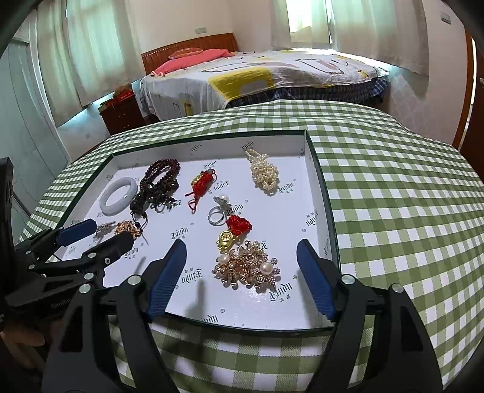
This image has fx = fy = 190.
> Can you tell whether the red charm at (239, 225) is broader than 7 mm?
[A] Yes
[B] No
[A] Yes
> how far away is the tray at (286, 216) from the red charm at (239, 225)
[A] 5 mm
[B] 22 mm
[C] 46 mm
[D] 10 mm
[C] 46 mm
